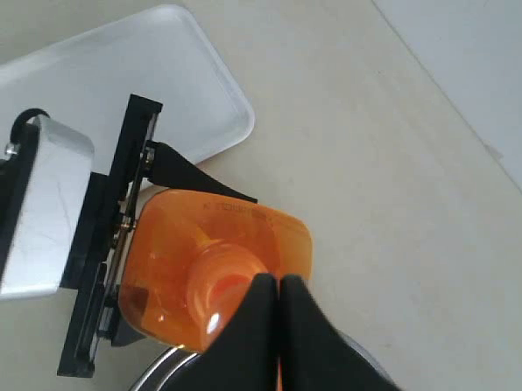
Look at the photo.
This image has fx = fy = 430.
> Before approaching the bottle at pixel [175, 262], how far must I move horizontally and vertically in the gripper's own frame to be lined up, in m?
The alignment correction needed for the bottle at pixel [175, 262] in the gripper's frame is 0.049m left and 0.032m down.
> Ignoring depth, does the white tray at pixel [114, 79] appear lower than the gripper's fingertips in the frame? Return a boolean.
False.
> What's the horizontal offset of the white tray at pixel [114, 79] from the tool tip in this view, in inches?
The off-center distance of the white tray at pixel [114, 79] from the gripper centerline is 6.5in left.
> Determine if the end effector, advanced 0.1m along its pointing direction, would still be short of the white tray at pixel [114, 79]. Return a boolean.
True
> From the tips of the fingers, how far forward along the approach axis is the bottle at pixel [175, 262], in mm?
Ignoring sideways offset, the bottle at pixel [175, 262] is ahead of the fingertips along the gripper's axis by 82mm.
